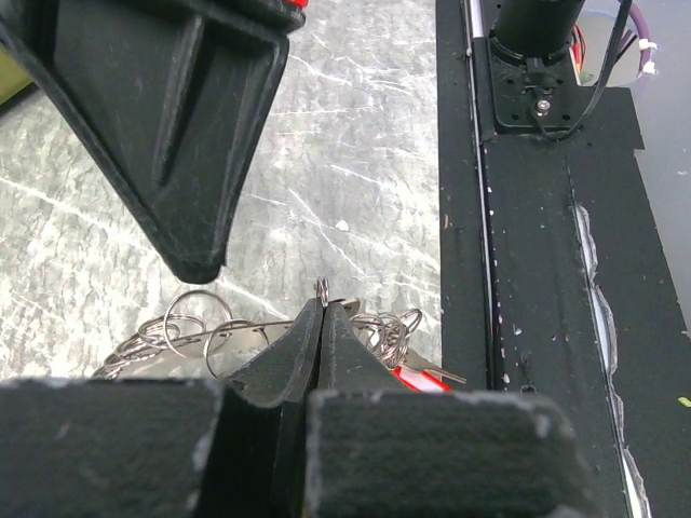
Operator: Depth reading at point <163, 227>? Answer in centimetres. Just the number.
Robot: 12.4
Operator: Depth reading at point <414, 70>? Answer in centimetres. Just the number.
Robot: 38.6
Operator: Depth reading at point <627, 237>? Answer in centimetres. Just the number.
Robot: 29.5
